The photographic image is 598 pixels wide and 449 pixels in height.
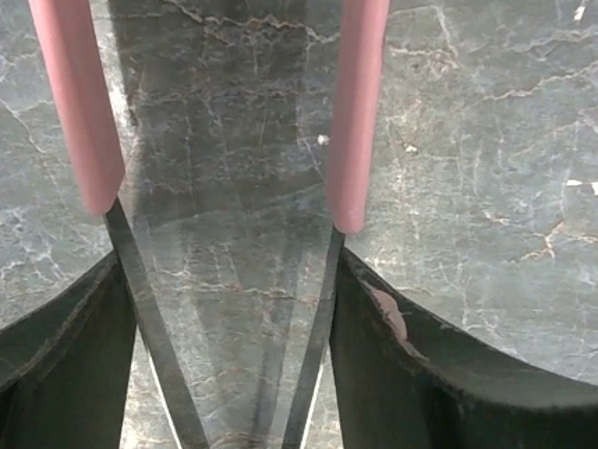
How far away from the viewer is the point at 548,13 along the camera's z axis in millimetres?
133

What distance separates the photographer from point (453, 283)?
0.165m

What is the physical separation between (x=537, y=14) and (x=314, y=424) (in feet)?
0.418

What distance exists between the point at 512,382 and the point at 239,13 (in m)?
0.092

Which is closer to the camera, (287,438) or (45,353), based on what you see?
(45,353)

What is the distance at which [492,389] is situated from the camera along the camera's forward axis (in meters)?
0.073

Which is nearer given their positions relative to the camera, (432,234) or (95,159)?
(95,159)

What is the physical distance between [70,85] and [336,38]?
0.059 metres

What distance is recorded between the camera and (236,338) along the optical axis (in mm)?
170

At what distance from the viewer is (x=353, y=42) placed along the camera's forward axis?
11.5 centimetres

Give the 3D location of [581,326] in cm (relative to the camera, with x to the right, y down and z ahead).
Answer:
(7.6, 2.7, 17.3)

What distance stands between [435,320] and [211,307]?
7.8 centimetres

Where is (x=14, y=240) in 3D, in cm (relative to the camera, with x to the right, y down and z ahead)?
(-7.5, 0.4, 15.2)

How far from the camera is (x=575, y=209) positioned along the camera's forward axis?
0.156 m

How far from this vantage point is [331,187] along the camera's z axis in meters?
0.145

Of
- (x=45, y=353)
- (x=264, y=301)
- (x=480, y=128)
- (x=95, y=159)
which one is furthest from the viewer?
(x=264, y=301)

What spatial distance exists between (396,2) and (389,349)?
77 millimetres

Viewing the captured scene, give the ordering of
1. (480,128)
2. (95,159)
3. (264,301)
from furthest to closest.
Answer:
(264,301) > (480,128) > (95,159)

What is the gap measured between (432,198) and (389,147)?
0.059 ft

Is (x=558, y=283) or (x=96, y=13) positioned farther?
(x=558, y=283)

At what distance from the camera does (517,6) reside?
132mm

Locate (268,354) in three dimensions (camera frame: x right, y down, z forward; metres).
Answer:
(-0.009, 0.037, 0.174)

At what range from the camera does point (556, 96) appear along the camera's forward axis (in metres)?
0.142
